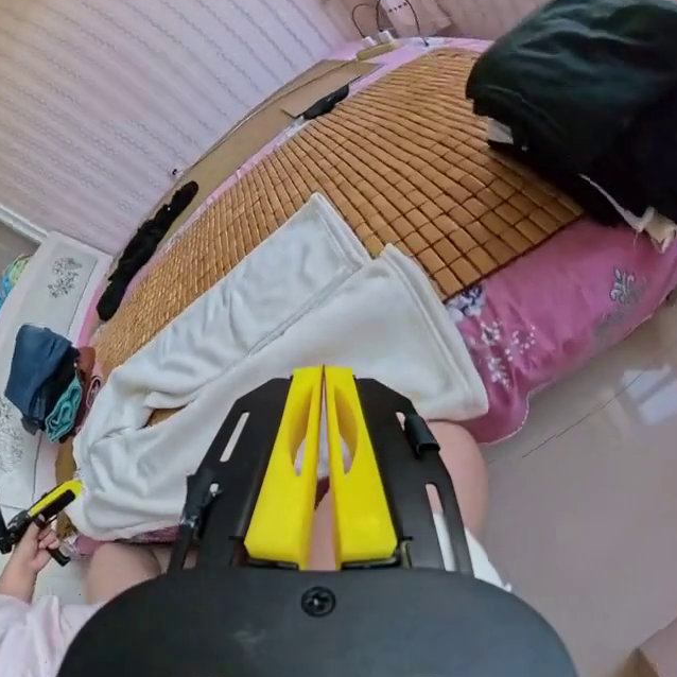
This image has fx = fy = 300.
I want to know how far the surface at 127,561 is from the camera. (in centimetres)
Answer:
40
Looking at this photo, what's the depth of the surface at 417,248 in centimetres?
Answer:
35
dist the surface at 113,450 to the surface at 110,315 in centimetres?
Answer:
84
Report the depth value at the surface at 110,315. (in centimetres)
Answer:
106
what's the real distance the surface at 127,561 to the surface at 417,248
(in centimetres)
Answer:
76
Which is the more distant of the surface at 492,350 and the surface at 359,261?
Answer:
surface at 359,261
